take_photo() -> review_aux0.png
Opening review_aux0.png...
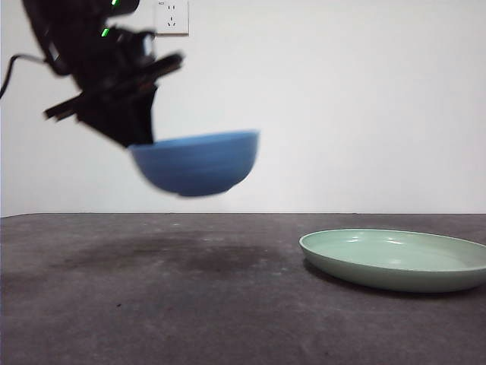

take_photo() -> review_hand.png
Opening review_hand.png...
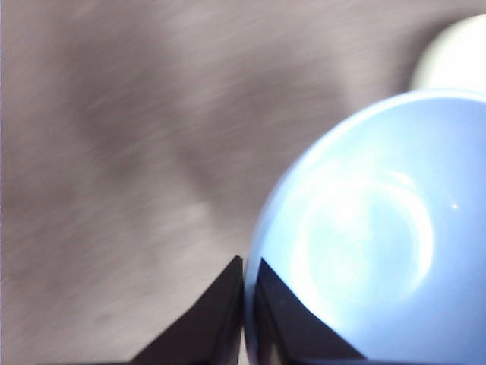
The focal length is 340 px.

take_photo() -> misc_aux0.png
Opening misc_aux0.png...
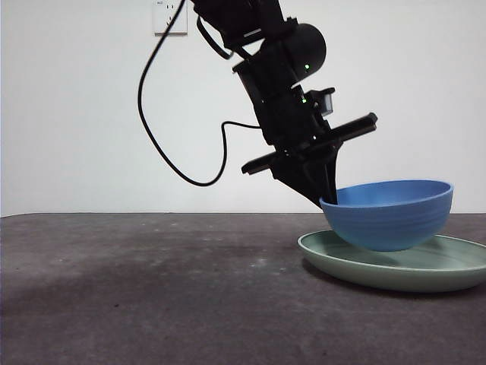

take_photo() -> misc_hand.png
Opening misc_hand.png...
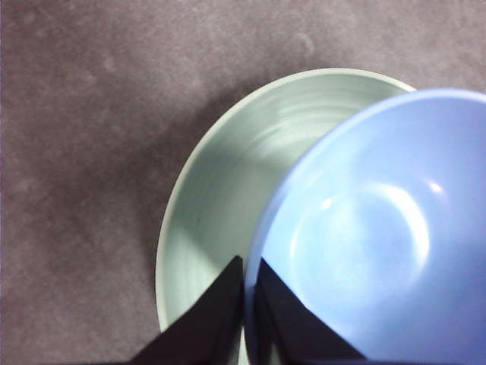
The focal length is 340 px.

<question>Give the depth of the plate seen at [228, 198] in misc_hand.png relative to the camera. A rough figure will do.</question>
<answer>About 0.18 m.</answer>
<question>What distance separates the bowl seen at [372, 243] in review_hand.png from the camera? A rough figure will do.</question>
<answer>0.15 m.</answer>
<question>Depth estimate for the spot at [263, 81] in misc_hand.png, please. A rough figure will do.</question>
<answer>It's roughly 0.20 m from the lens.</answer>
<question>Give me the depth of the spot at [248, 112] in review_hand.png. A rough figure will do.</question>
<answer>Around 0.26 m.</answer>
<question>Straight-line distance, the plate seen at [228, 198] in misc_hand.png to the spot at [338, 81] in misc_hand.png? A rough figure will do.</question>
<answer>The distance is about 0.09 m.</answer>
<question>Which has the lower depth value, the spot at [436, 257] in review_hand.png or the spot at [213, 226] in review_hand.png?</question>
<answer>Pretty sure it's the spot at [436, 257] in review_hand.png.</answer>
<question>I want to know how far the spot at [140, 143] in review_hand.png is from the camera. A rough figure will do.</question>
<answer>The depth is 0.24 m.</answer>
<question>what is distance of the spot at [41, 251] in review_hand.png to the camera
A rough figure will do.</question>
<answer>Its depth is about 0.22 m.</answer>
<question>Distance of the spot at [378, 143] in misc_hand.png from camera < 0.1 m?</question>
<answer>nope</answer>
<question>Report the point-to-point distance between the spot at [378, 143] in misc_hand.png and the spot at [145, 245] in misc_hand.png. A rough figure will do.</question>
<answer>Around 0.12 m, point to point.</answer>
